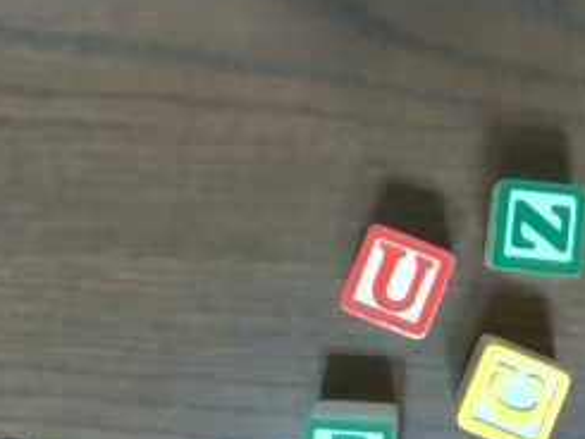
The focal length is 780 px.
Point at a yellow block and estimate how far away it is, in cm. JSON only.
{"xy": [514, 394], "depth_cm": 25.4}
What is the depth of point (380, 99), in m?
0.29
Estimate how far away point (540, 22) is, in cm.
28.9
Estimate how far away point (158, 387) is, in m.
0.29
